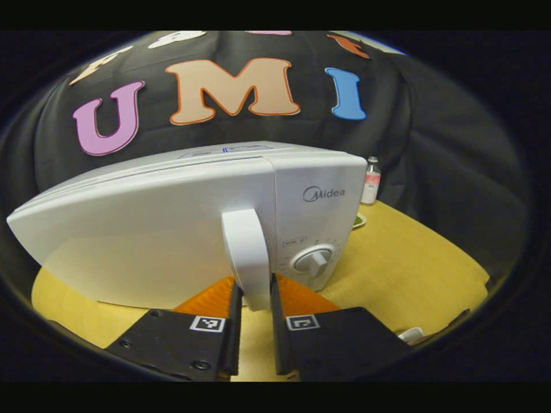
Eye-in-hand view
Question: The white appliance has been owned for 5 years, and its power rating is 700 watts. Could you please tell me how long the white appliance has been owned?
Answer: 5 years

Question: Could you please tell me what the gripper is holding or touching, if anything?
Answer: The white appliance's door handle

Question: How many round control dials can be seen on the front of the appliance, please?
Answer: There is one round control dial.

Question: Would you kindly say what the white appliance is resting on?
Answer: A yellowish tabletop

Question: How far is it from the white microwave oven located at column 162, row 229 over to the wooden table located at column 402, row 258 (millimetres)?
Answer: 389 millimeters.

